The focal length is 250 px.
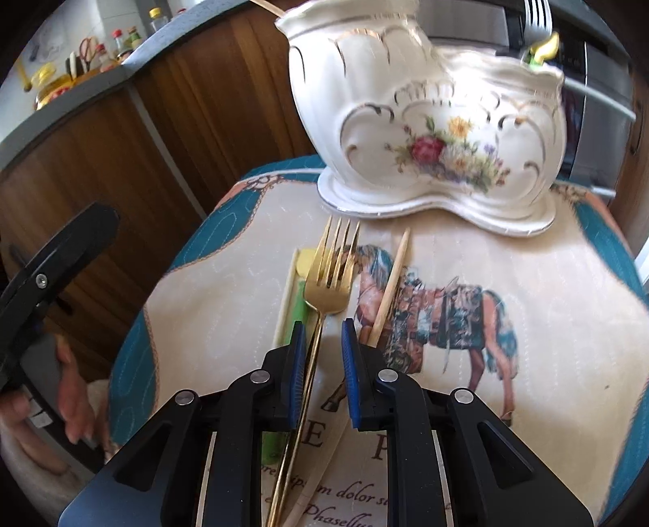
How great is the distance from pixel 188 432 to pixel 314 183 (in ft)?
0.717

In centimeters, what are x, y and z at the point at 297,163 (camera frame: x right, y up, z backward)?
(-3.0, 11.6, -25.9)

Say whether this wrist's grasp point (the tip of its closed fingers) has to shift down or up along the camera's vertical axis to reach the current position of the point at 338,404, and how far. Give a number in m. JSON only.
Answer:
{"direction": "down", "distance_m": 0.029}

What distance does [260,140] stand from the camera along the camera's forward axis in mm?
401

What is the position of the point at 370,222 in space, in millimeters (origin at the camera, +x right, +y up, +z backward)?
(33, 33, -178)

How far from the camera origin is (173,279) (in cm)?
19.3

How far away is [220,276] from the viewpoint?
0.599ft

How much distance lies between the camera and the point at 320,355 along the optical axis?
0.414 ft

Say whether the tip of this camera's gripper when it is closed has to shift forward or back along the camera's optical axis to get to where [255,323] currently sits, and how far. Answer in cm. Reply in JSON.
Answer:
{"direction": "forward", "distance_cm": 1.9}

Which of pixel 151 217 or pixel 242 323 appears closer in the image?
pixel 242 323

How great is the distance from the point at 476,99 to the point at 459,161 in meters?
0.037

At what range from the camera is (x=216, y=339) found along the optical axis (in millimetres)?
147

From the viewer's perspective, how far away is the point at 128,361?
14.7 cm

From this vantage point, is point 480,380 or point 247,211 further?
point 247,211

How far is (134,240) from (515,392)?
0.549m

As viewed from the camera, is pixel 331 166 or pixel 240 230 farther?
pixel 240 230

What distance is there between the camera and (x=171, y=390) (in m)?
0.127

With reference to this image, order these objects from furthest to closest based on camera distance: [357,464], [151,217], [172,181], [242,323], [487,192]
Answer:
[172,181]
[151,217]
[242,323]
[487,192]
[357,464]

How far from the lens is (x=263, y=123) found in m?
0.373

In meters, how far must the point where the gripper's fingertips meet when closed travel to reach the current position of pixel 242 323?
0.057

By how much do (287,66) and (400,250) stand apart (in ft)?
1.129

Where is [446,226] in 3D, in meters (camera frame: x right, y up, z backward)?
(0.085, 0.029, -0.158)

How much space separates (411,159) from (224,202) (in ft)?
0.689

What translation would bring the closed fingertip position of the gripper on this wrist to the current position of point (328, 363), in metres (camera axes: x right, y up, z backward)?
(0.001, -0.012, 0.007)

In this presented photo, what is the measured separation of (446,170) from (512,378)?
118mm

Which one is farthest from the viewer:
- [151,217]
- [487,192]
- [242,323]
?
[151,217]

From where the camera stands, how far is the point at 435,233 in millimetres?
157
